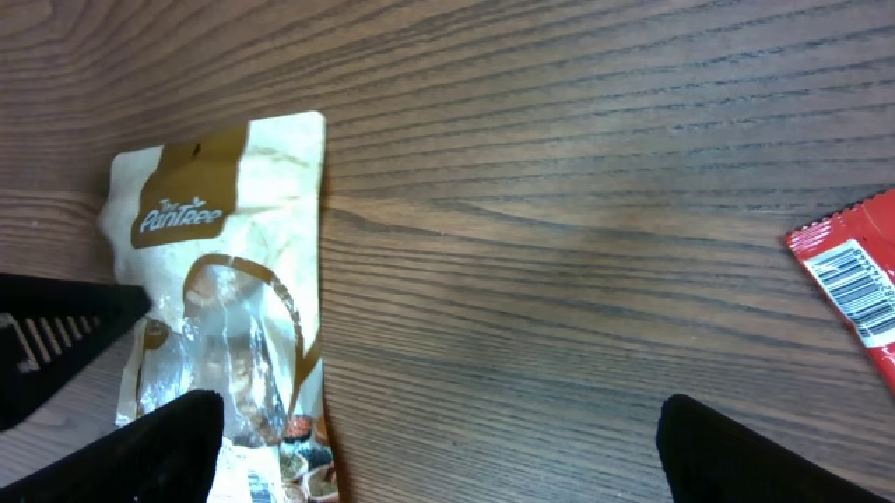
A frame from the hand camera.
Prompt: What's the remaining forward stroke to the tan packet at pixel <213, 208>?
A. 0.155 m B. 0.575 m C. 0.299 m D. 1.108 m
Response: A

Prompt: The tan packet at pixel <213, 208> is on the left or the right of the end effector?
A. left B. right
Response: A

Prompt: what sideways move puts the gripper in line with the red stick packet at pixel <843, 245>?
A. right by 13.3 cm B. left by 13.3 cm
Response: A

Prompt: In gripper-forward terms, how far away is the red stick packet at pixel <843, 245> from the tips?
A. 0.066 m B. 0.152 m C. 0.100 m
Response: A

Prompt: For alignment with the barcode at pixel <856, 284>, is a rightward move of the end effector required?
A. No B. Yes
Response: B

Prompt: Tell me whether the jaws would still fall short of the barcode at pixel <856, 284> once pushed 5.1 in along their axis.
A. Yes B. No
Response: B

